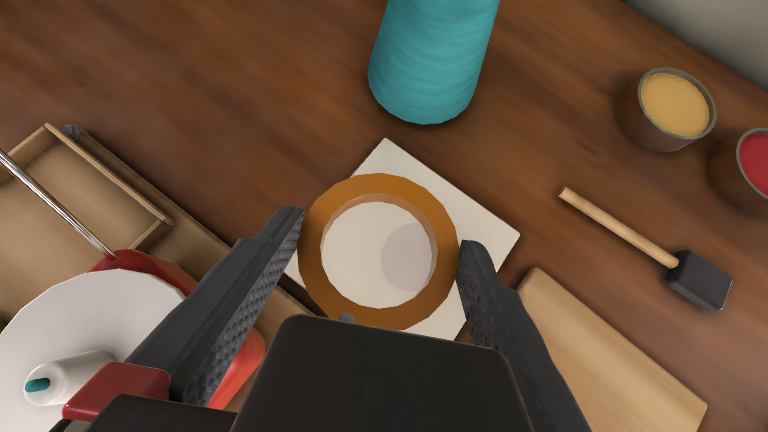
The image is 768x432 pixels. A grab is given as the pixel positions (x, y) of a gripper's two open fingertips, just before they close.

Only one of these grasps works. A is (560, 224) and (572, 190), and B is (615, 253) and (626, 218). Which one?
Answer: B

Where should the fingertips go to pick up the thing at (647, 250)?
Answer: [[626, 257], [639, 229]]

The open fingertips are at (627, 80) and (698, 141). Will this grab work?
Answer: Yes

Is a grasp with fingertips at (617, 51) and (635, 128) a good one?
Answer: No

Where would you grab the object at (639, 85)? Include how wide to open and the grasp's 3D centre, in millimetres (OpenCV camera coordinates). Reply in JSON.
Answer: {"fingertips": [[625, 81], [690, 152]], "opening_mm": 90, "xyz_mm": [264, -97, 355]}

